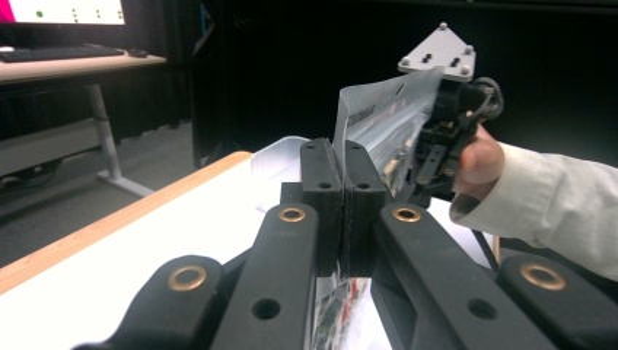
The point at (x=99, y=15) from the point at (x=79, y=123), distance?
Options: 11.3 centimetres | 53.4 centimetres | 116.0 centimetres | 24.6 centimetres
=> 53.4 centimetres
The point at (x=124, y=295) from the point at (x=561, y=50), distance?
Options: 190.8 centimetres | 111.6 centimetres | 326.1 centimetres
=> 111.6 centimetres
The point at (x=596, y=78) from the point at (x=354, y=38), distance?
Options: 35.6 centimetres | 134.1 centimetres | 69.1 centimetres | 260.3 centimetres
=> 69.1 centimetres
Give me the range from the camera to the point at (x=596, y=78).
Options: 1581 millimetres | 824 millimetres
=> 824 millimetres
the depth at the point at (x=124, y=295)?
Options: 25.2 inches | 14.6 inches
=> 14.6 inches
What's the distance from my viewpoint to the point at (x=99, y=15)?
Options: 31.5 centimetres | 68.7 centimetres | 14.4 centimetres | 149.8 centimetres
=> 149.8 centimetres
